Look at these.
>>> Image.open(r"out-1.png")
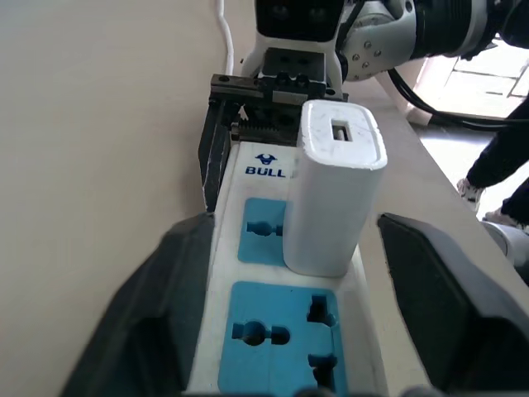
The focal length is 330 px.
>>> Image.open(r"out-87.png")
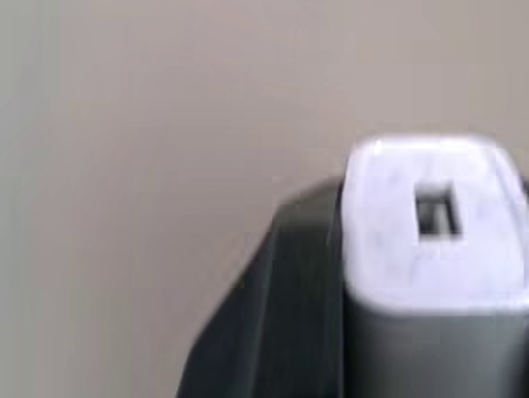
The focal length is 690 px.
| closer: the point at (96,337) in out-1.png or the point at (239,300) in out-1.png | The point at (96,337) in out-1.png |
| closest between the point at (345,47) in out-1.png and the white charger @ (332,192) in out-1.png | The white charger @ (332,192) in out-1.png |
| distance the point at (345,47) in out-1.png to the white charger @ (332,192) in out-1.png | 7.8 inches |
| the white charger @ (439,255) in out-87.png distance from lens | 2.8 inches |
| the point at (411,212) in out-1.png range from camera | 8.3 inches |
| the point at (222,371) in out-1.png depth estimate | 3.6 inches |
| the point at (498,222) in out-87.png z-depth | 2.9 inches |
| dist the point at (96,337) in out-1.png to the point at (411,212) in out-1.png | 7.7 inches |
